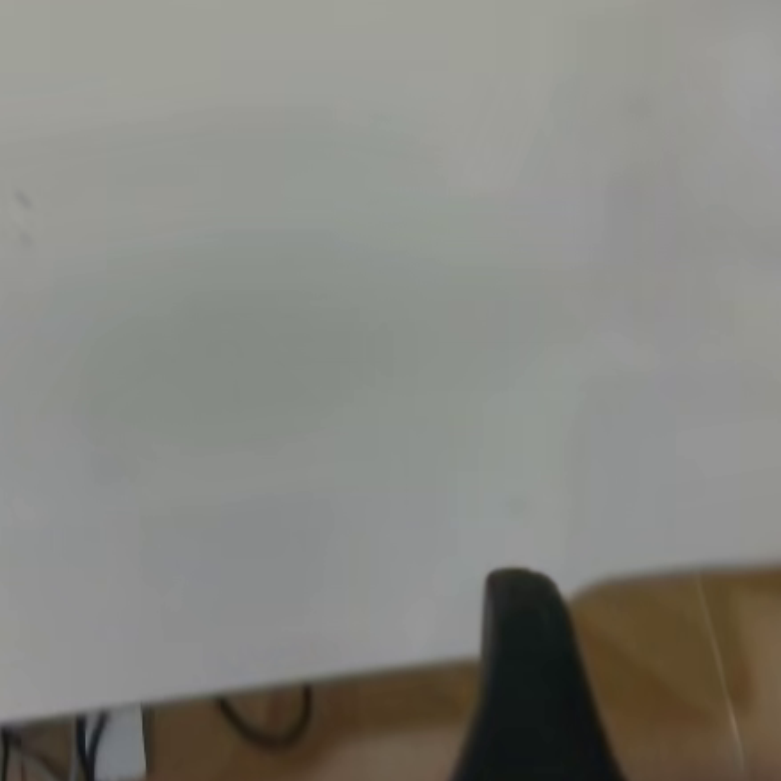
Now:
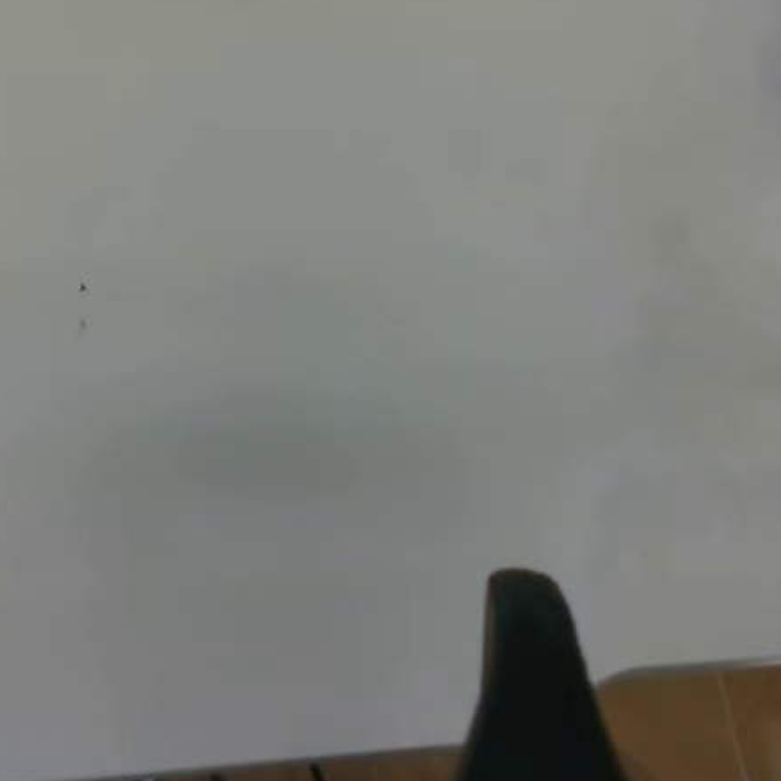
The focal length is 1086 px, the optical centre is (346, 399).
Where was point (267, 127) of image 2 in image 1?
[219, 24]
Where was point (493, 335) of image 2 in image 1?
[464, 241]
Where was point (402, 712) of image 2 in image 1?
[383, 630]
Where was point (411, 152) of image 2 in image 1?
[373, 46]
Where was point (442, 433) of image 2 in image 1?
[414, 346]
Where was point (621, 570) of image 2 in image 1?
[598, 478]
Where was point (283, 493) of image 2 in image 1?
[254, 415]
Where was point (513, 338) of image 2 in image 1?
[484, 244]
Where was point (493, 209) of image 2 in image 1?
[461, 106]
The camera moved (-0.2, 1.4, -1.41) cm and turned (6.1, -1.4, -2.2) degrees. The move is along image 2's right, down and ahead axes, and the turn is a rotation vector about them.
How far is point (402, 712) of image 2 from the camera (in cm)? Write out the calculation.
Match in image 1: (383, 630)
Lens distortion: small
Without the rotation = (383, 630) rotated by (-6.1, 1.4, 2.2) degrees = (400, 756)
Disparity in y = 756 − 712 = 44 px
Pixels from centre = 756 − 399 = 357 px
Depth = (focal length × move down − pixels from centre × move ahead) / disparity = (1086 × 1.4 − 357 × (-1.41)) / 44 = (1520.4 − (-503.37)) / 44 = 2023.77 / 44 = 46.0 cm
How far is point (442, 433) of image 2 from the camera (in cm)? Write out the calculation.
Match in image 1: (414, 346)
Lens distortion: small
Without the rotation = (414, 346) rotated by (-6.1, 1.4, 2.2) degrees = (441, 465)
Disparity in y = 465 − 433 = 32 px
Pixels from centre = 465 − 399 = 66 px
Depth = (focal length × move down − pixels from centre × move ahead) / disparity = (1086 × 1.4 − 66 × (-1.41)) / 32 = (1520.4 − (-93.06)) / 32 = 1613.46 / 32 = 50.4 cm
